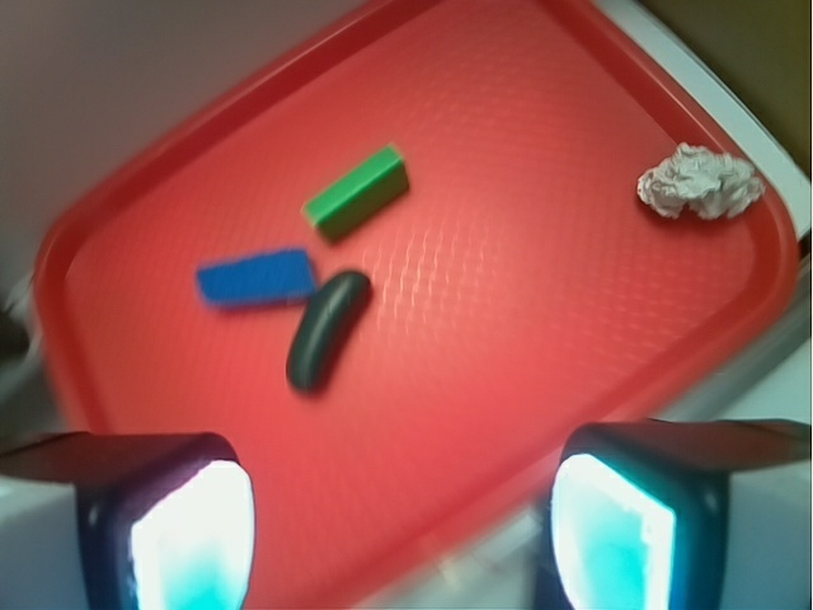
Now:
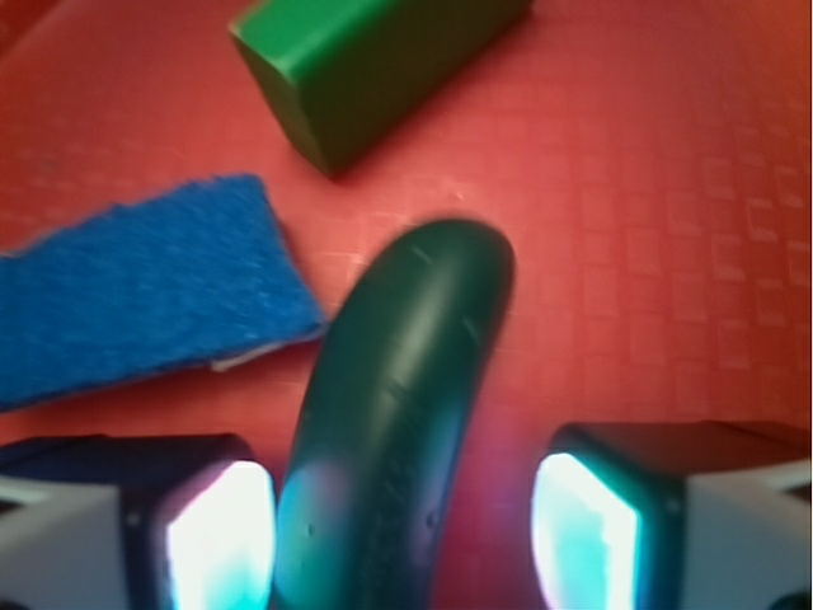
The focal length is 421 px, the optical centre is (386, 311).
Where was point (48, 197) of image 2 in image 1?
[226, 232]
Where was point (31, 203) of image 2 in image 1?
[219, 233]
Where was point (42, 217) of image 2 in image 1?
[223, 240]
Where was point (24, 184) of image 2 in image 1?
[216, 225]
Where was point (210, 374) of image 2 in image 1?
[285, 304]
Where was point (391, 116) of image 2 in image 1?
[351, 227]
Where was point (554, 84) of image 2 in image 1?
[413, 219]
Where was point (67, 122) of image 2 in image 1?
[235, 202]
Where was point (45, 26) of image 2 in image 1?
[221, 150]
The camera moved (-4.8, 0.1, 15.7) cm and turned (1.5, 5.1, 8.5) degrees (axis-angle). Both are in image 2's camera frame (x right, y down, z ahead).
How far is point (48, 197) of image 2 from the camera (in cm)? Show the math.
In image 1: (226, 232)
Lens distortion: too large to triangulate
Depth by eye ≈ 9.1 cm
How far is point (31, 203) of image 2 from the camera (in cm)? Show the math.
In image 1: (219, 233)
Lens distortion: too large to triangulate
Depth by eye ≈ 9.1 cm
